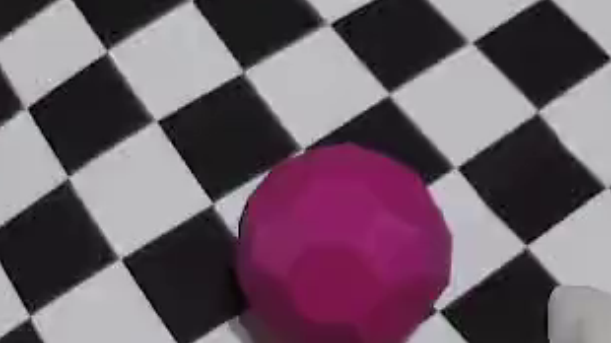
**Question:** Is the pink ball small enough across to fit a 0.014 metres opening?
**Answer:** no

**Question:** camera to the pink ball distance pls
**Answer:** Depth: 0.157 metres.

